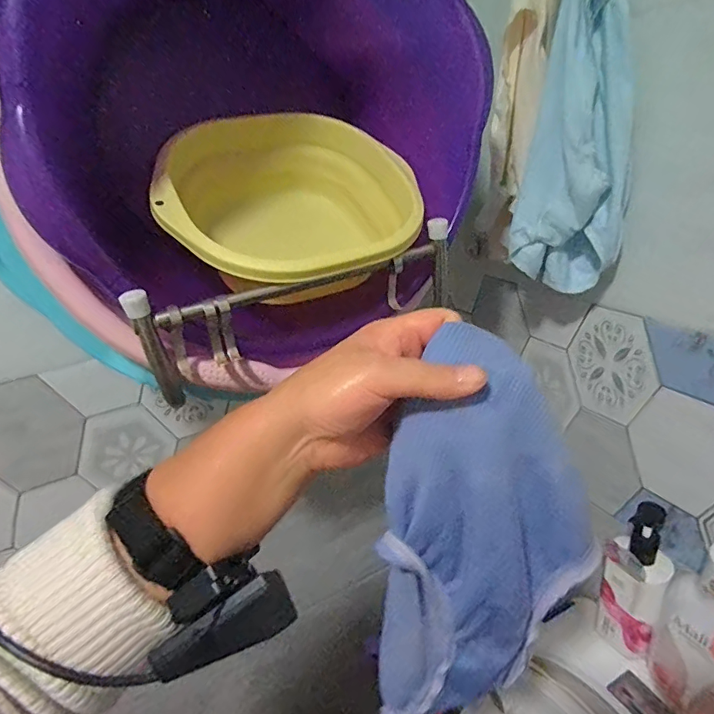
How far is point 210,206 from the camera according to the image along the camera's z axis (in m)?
0.489

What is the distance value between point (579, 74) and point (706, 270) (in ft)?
0.765

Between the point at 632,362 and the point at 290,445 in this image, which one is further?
the point at 632,362

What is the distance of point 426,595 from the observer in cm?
32.9

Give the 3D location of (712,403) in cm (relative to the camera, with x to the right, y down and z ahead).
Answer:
(37.4, 4.9, 50.7)

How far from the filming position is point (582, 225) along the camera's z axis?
0.516 m

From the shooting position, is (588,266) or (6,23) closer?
(6,23)

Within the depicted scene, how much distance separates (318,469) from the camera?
0.279 metres

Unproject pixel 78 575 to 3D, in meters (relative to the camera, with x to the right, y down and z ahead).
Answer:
(-0.141, 0.111, 0.244)

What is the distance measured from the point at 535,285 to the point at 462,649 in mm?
493

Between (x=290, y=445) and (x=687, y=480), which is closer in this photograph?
(x=290, y=445)

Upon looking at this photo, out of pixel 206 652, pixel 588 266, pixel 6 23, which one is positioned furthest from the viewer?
pixel 588 266

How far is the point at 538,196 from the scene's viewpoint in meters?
0.513

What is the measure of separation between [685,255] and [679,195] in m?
0.063

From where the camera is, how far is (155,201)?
388mm

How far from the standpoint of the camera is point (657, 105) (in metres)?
0.496

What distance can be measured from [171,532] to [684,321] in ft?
1.744

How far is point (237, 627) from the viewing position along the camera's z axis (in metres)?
0.246

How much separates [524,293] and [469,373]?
19.05 inches

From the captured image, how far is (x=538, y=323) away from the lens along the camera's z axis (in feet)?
2.262

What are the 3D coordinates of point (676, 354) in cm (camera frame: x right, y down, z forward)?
(34.8, -0.3, 52.3)

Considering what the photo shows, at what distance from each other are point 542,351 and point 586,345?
78 millimetres

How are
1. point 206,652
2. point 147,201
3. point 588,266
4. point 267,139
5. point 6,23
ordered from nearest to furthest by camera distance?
point 206,652 → point 6,23 → point 147,201 → point 267,139 → point 588,266
